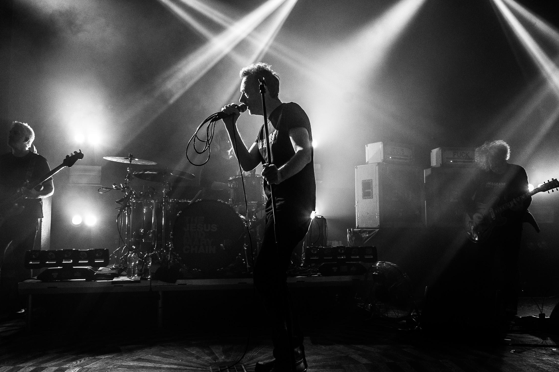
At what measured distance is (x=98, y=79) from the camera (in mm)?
8088

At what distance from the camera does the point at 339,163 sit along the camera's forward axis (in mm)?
8989

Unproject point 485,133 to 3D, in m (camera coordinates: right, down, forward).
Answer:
(3.90, -1.01, 8.59)

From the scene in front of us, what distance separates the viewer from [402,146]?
7.55 metres

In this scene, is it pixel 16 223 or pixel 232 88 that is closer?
pixel 16 223

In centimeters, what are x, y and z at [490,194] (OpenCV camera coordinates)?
(219, 8, 474)

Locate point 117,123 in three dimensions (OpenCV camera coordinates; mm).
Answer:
(-2945, -1137, 8139)

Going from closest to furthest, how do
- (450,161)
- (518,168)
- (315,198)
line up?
(315,198), (518,168), (450,161)

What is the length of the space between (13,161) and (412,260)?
5636 mm

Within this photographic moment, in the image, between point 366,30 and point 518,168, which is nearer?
point 518,168

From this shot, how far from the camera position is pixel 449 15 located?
9.00 metres

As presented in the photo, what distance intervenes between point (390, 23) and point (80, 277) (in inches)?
295

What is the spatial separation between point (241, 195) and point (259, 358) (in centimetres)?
298

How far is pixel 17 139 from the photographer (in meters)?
5.07

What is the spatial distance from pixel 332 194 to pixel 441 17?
165 inches

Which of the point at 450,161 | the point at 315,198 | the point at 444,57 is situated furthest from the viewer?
the point at 444,57

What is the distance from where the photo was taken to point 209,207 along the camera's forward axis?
16.7 feet

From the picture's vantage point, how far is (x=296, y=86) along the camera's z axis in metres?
9.01

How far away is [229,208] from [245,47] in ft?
15.4

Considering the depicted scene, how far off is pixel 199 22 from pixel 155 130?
225 cm

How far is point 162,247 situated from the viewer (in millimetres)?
5572

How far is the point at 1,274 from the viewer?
5226 millimetres

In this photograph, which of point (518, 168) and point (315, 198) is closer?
point (315, 198)
